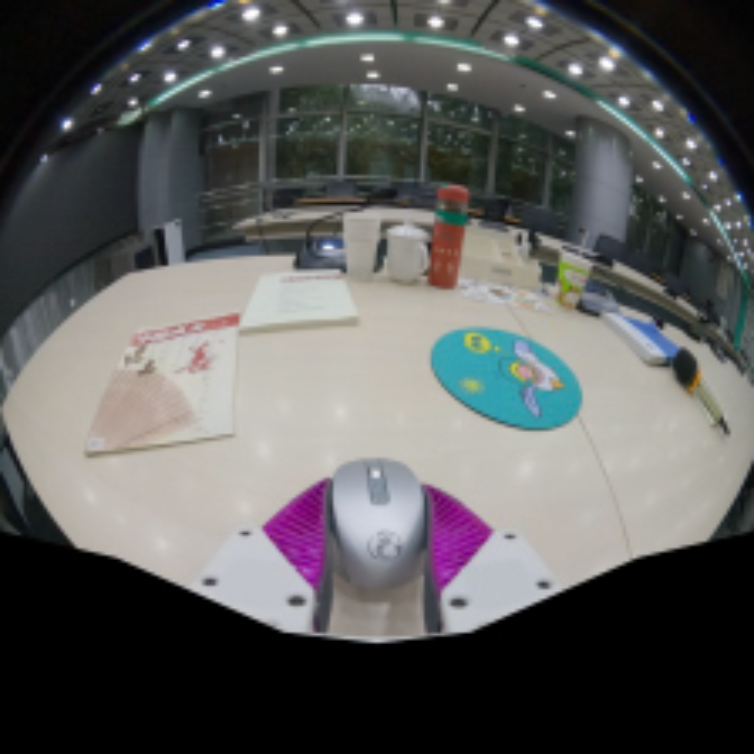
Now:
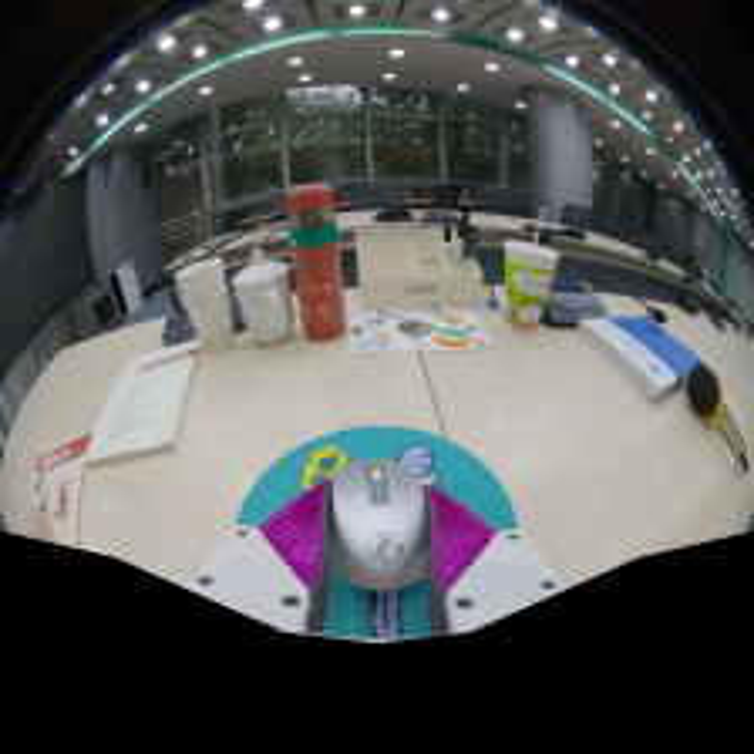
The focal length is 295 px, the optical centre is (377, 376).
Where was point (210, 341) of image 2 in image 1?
[358, 271]
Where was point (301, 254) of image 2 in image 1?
[441, 226]
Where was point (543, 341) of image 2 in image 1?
[578, 317]
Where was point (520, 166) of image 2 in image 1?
[560, 191]
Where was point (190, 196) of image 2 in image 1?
[238, 170]
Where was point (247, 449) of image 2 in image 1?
[419, 329]
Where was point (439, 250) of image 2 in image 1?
[513, 249]
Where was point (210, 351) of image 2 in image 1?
[355, 278]
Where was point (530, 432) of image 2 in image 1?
[576, 351]
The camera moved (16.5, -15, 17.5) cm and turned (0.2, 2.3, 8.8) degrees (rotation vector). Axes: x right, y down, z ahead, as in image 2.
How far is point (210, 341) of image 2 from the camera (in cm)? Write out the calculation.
Match in image 1: (358, 271)
Lens distortion: too large to triangulate
Depth ~ 40.9 cm
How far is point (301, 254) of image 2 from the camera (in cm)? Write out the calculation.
Match in image 1: (441, 226)
Lens distortion: too large to triangulate
Depth ~ 35.4 cm
